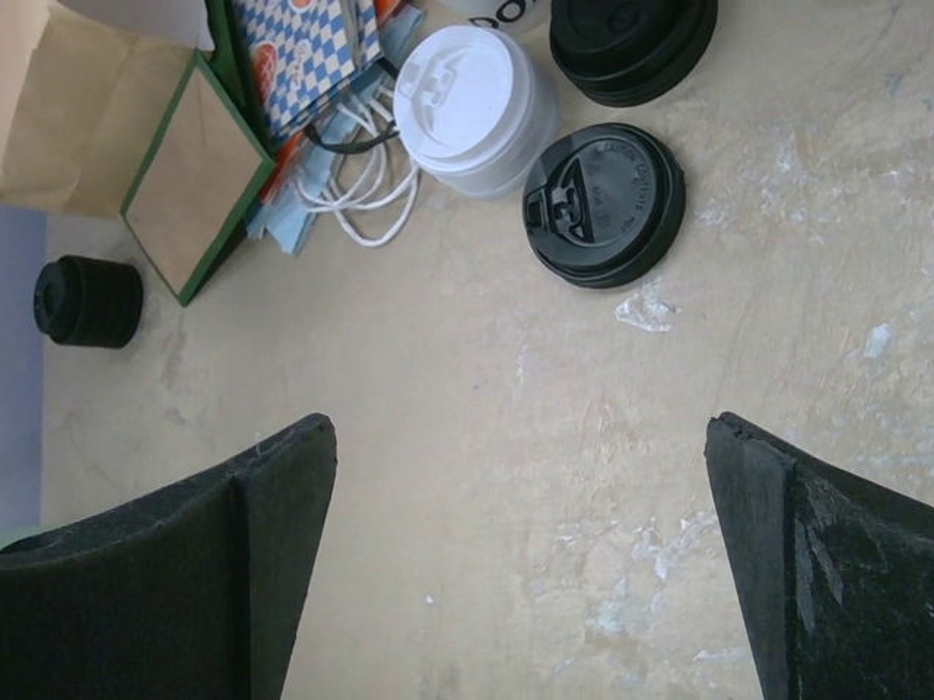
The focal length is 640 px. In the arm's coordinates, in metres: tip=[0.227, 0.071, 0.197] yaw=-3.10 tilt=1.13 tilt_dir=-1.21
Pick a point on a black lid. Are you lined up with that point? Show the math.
Black lid: pixel (607, 188)
Where the gripper would land if lowered vertically: (746, 433)
Gap right in the picture ≈ -0.060 m
Gap up in the picture ≈ 0.130 m
Picture right, in the arm's axes = (cos(yaw), sin(yaw)) = (cos(-3.10), sin(-3.10)) = (-0.999, -0.042)
Picture up, in the arm's axes = (-sin(yaw), cos(yaw)) = (0.042, -0.999)
Move = gap right × picture right + gap up × picture up = -0.060 × (-0.999, -0.042) + 0.130 × (0.042, -0.999) = (0.065, -0.127) m
New position = tip + move = (0.227, 0.071) + (0.065, -0.127) = (0.292, -0.056) m
Distance to move = √(0.065² + (-0.127)²) = 0.143 m
Lined up (within 0.02 m)? 0.143 ≥ 0.02, so no
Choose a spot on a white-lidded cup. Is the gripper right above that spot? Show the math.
White-lidded cup: pixel (475, 94)
Where the gripper would land if lowered vertically: (746, 433)
Gap right in the picture ≈ -0.125 m
Gap up in the picture ≈ 0.191 m
Picture right, in the arm's axes = (cos(yaw), sin(yaw)) = (cos(-3.10), sin(-3.10)) = (-0.999, -0.042)
Picture up, in the arm's axes = (-sin(yaw), cos(yaw)) = (0.042, -0.999)
Move = gap right × picture right + gap up × picture up = -0.125 × (-0.999, -0.042) + 0.191 × (0.042, -0.999) = (0.133, -0.186) m
New position = tip + move = (0.227, 0.071) + (0.133, -0.186) = (0.360, -0.115) m
Distance to move = √(0.133² + (-0.186)²) = 0.229 m
Lined up (within 0.02 m)? 0.229 ≥ 0.02, so no
